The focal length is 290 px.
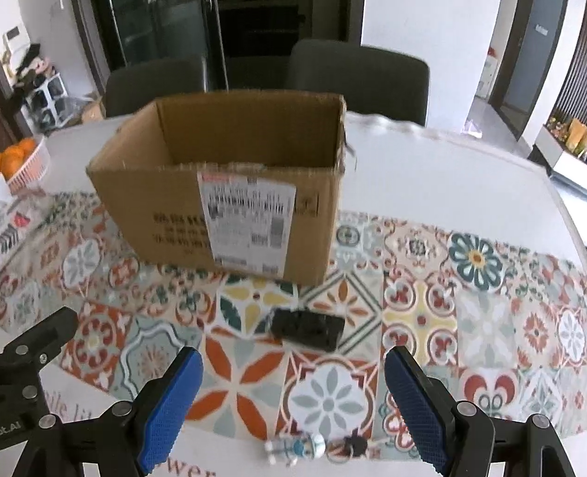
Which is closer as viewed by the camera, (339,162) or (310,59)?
(339,162)

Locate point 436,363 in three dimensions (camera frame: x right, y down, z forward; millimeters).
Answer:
(151, 126, 253)

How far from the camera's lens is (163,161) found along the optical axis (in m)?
0.359

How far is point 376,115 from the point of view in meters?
0.681

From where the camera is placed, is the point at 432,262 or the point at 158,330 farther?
the point at 432,262

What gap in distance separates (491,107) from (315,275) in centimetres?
370.7

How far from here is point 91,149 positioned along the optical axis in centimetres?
54.4

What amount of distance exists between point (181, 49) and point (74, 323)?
1.752 metres

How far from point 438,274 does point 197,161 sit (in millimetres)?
349

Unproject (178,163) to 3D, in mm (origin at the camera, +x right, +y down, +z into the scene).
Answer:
(-165, -112, 384)

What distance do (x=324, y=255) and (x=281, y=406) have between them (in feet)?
0.483

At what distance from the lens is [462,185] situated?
43.0cm

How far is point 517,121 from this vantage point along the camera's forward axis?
2.374 m

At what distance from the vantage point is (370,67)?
2.067 ft

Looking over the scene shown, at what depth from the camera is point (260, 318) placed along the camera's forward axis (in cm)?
29.0

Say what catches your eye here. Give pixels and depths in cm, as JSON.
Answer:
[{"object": "small toy figure keychain", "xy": [296, 449], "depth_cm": 18.8}]

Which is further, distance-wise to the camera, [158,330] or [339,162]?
[158,330]

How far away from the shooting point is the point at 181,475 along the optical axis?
18.5 cm
